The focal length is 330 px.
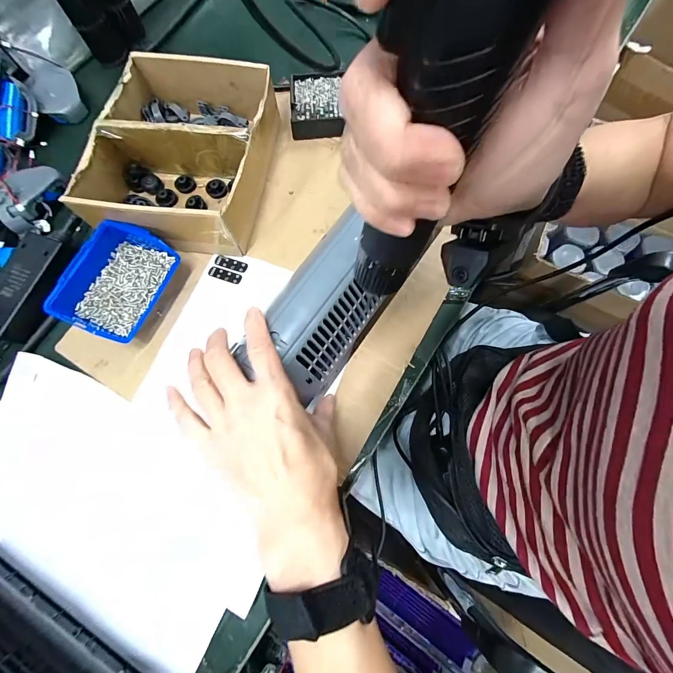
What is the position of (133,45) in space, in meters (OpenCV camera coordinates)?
(-0.285, -0.407, 0.460)

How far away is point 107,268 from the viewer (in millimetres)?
346

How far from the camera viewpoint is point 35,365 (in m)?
0.33

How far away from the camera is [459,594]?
424mm

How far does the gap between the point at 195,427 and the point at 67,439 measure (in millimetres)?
200

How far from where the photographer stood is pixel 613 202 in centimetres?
26.9

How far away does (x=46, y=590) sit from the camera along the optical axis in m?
0.28

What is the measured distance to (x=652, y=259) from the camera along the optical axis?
0.45 meters

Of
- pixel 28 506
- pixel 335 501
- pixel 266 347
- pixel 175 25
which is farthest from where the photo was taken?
pixel 175 25

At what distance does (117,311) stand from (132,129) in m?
0.19

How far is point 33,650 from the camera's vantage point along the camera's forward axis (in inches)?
9.73

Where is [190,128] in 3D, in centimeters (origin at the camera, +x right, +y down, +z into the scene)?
(-14.9, -21.1, 33.4)

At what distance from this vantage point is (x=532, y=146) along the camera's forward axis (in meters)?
0.12

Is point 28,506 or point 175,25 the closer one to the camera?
point 28,506

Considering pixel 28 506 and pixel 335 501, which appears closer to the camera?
pixel 335 501

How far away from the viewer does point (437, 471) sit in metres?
0.37

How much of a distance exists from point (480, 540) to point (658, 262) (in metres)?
0.44

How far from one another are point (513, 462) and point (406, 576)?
233 mm

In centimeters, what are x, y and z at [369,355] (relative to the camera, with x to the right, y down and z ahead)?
(3.2, 1.9, 32.5)

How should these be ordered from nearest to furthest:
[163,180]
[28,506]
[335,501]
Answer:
[335,501], [28,506], [163,180]

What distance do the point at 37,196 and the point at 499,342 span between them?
24.21 inches

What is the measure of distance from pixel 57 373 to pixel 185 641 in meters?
0.27

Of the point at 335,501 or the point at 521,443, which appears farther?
the point at 521,443
